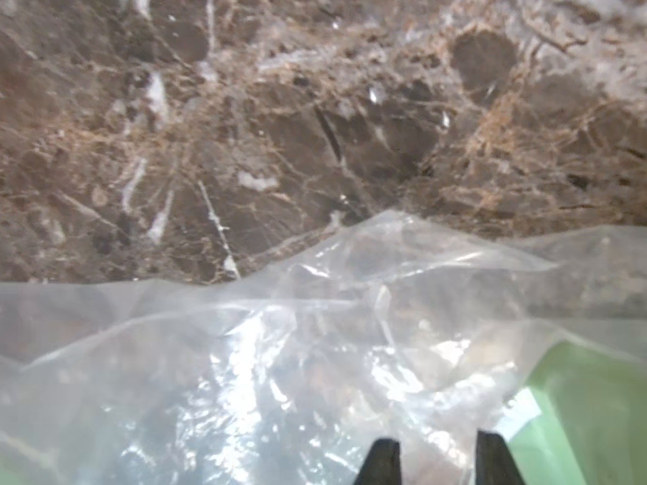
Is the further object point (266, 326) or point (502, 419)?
point (266, 326)

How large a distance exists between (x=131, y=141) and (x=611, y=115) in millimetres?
161

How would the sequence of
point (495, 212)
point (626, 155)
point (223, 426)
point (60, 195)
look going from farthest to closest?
point (60, 195), point (223, 426), point (495, 212), point (626, 155)

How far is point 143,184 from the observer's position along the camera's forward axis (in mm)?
182

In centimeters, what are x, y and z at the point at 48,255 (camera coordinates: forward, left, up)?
(23.0, 11.4, -0.4)

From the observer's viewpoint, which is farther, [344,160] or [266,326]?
[266,326]

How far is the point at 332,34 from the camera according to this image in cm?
12.1

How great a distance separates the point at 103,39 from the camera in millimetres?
174

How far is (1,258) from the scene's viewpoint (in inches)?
9.95

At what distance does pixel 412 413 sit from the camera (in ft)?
0.45

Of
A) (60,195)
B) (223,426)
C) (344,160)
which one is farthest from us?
(60,195)

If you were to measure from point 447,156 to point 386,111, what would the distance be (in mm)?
21

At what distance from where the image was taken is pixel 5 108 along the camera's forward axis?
0.716ft

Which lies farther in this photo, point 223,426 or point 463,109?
point 223,426

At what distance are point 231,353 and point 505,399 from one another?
4.04 inches

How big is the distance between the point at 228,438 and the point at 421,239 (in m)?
0.12

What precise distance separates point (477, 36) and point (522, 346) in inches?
2.97

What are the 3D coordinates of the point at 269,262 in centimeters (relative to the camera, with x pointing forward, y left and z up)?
(15.7, 1.6, -0.6)

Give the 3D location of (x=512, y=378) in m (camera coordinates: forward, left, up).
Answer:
(0.113, -0.051, -0.035)

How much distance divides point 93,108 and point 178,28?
53mm

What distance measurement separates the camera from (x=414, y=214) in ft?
0.40

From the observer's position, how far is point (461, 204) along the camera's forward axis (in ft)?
0.37

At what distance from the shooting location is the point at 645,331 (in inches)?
3.61
